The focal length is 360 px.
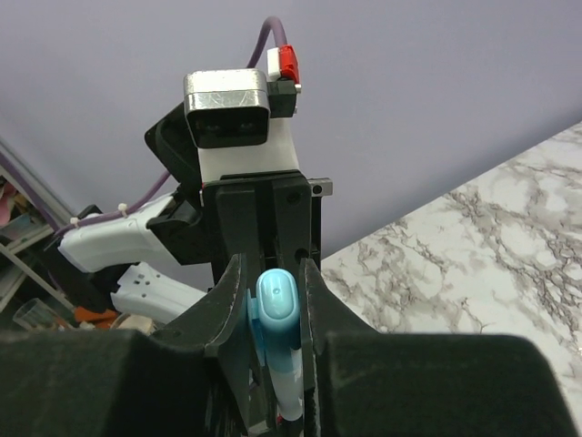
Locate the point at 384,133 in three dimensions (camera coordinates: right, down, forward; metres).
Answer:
(0.177, -0.170, 0.696)

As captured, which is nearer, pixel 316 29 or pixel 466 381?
pixel 466 381

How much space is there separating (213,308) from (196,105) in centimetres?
11.8

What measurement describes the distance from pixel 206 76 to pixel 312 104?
1.600 feet

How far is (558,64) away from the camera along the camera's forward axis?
2.299 feet

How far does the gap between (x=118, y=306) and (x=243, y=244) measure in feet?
1.161

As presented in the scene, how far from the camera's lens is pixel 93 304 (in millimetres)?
466

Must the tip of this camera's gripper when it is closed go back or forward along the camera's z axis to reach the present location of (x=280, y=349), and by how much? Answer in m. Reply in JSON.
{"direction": "back", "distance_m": 0.031}

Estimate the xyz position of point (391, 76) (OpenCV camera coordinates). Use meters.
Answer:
(0.178, -0.260, 0.645)

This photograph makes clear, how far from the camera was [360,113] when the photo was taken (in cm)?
66.6

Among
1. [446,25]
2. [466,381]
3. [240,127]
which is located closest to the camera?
[466,381]

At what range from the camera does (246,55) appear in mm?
576

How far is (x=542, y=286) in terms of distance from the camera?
0.477 meters

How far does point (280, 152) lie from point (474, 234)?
50.2 centimetres

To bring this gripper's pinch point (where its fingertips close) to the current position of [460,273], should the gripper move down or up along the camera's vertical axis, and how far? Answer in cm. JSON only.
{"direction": "down", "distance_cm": 6.2}

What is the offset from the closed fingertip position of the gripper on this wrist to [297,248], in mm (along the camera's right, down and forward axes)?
(8, -4, 49)

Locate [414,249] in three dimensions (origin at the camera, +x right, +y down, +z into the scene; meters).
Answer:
(0.213, 0.052, 0.628)

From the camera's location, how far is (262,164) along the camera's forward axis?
203 millimetres

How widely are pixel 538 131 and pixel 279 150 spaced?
31.48 inches

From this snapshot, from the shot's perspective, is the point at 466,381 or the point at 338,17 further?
the point at 338,17

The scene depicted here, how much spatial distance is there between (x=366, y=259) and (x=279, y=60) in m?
0.520

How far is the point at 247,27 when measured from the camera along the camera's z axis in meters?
0.556

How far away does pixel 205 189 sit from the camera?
0.194m

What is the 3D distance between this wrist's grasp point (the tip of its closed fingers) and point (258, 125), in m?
0.081

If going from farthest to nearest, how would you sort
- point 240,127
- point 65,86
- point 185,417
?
1. point 65,86
2. point 240,127
3. point 185,417

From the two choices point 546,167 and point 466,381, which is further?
point 546,167

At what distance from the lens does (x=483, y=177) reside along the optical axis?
0.684 m
